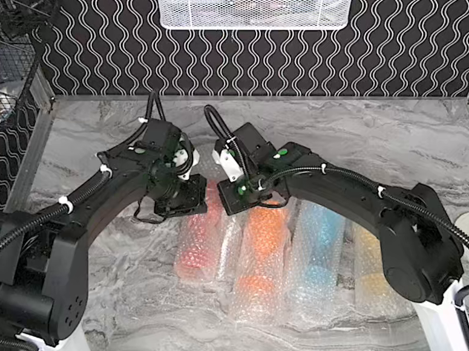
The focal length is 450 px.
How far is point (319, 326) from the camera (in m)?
0.858
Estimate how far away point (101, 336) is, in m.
0.844
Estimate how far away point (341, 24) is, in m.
0.930
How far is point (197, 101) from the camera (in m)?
1.238
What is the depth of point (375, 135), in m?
1.152
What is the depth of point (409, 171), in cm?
108.2
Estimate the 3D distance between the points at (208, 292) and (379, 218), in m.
0.454
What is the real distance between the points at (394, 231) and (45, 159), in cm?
87.4
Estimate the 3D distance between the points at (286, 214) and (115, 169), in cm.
41.7
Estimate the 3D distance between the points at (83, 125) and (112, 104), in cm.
9.9
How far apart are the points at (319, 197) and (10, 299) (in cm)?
40.9
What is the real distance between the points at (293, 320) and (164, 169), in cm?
39.9
